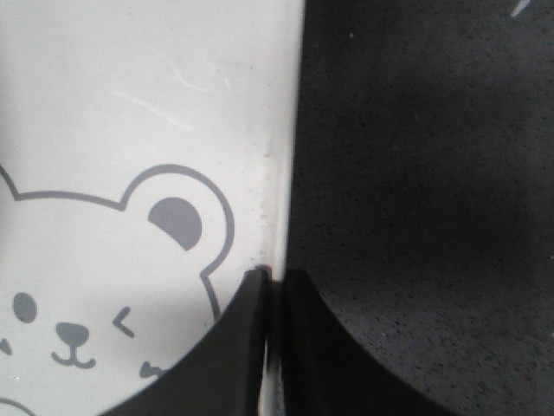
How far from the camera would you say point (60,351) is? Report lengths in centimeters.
About 14.6 centimeters from the camera.
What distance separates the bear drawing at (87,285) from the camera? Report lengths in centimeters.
14.4 centimeters from the camera.
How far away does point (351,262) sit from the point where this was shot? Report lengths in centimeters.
29.5 centimeters or so.
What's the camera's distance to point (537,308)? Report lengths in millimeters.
About 279 millimeters.
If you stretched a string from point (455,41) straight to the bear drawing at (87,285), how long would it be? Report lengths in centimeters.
Estimated: 28.4 centimeters.
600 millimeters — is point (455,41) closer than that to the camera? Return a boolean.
true
